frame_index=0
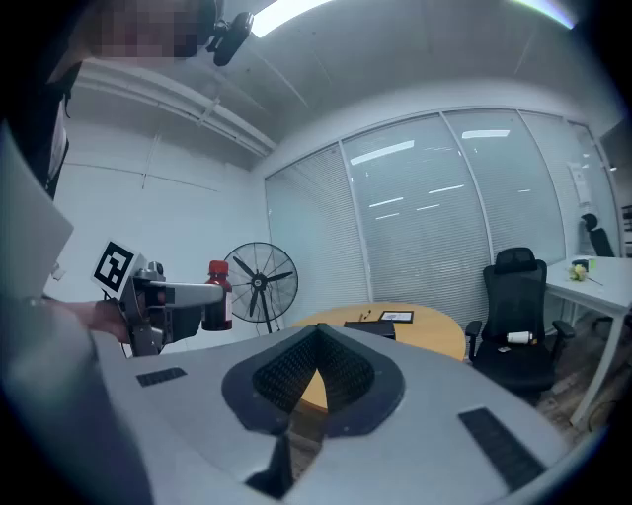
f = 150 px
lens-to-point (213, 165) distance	1.50m
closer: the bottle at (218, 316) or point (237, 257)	the bottle at (218, 316)
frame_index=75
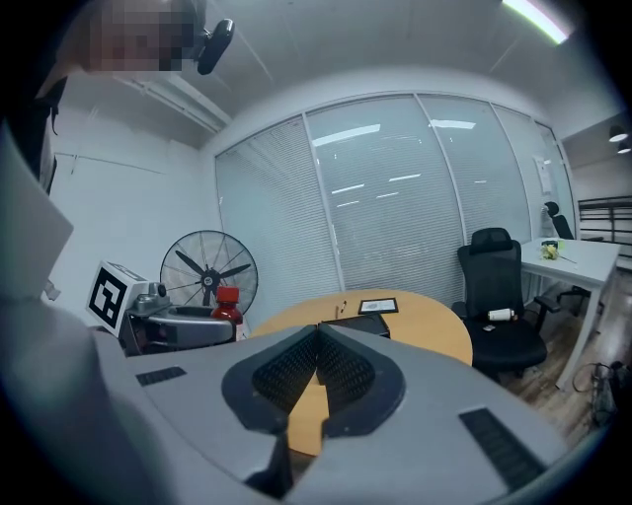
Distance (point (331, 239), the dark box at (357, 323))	0.73m
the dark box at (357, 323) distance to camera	0.53m
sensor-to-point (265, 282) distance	1.32m
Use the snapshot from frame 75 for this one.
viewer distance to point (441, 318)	0.49m
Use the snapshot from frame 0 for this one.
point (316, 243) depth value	1.50m
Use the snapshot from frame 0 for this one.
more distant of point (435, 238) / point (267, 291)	point (267, 291)
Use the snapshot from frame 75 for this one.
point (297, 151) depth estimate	1.15m
